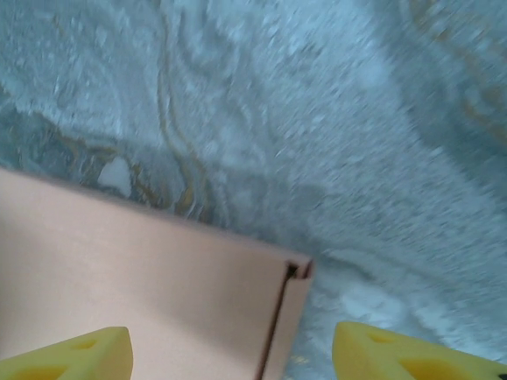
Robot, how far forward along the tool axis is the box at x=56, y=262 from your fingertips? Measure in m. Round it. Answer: It's 0.05 metres.
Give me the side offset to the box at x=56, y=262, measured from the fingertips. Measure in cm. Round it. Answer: Something like 7 centimetres left.
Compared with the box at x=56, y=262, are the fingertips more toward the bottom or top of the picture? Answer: The fingertips are closer to the bottom edge than the box at x=56, y=262.
